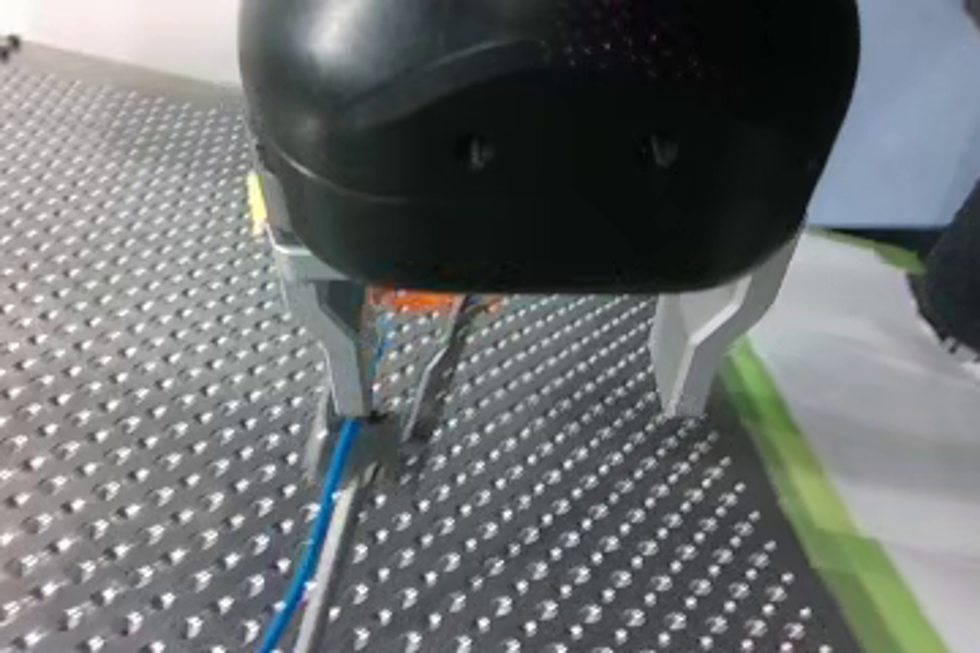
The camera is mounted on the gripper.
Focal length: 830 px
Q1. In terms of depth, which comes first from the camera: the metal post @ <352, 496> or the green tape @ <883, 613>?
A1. metal post

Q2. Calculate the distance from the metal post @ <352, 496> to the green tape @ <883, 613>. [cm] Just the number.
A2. 30.0

